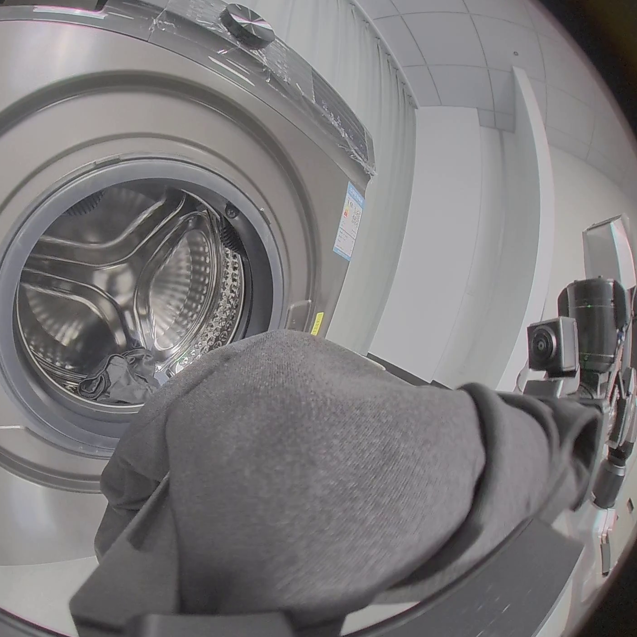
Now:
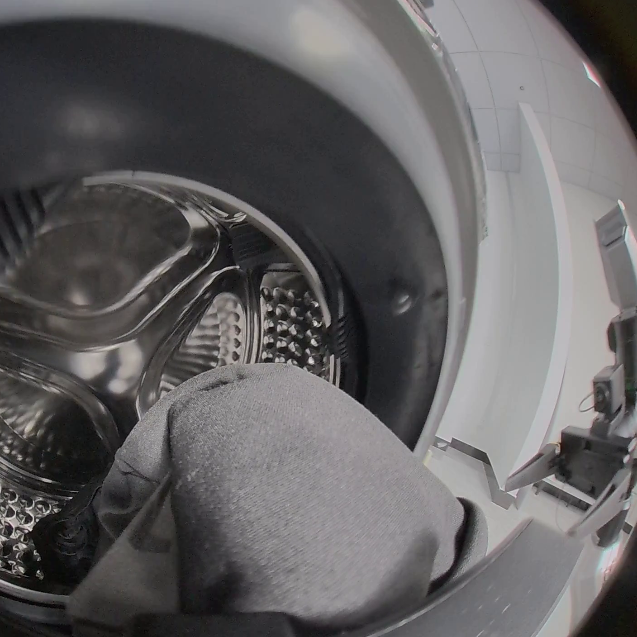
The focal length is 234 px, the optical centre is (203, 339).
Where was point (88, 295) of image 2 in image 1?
[97, 235]
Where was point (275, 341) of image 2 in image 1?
[227, 263]
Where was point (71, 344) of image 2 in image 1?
[88, 266]
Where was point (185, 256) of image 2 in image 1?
[161, 205]
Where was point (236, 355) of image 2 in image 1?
[200, 272]
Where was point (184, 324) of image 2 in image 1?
[163, 253]
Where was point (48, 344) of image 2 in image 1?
[73, 267]
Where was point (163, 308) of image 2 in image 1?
[147, 242]
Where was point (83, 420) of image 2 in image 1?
[96, 320]
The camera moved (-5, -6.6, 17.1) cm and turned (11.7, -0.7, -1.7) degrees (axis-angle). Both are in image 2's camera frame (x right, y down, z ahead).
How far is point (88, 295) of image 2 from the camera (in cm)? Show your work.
Same point in image 1: (97, 235)
Lens distortion: too large to triangulate
Estimated depth ≈ 27.1 cm
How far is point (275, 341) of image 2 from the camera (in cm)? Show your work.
Same point in image 1: (227, 263)
Lens distortion: small
With the camera's turn undone = (227, 263) rotated by (-11.7, 0.7, 1.7) degrees = (230, 314)
Parallax in x = 230 − 275 = -45 px
Pixels from centre = 230 − 203 = 27 px
Depth = (focal length × move right − pixels from centre × move ahead) ÷ parallax = (234 × (-5) − 27 × 17.1) ÷ (-45) = (-1170 − 461.7) ÷ (-45) = -1631.7 ÷ (-45) = 36.3 cm
